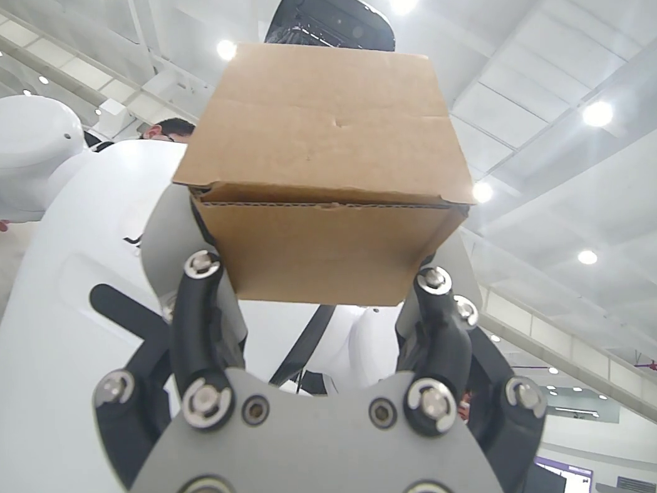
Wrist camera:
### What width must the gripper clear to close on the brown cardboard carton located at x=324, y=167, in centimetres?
8.1 centimetres

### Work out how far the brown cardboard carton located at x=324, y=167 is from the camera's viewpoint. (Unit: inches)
3.3 inches

